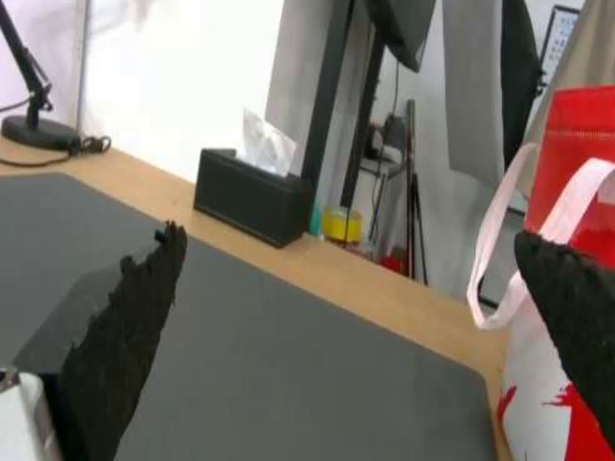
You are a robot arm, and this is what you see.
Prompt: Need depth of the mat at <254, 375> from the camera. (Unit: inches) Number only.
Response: 16.7

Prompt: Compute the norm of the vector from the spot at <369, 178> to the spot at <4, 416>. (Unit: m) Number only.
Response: 2.064

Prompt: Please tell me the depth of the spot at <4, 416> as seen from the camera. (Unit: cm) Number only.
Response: 6.5

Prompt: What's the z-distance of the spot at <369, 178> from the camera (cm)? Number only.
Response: 208.4

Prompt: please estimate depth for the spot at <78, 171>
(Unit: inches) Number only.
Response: 32.1

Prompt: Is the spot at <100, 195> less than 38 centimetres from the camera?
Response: No

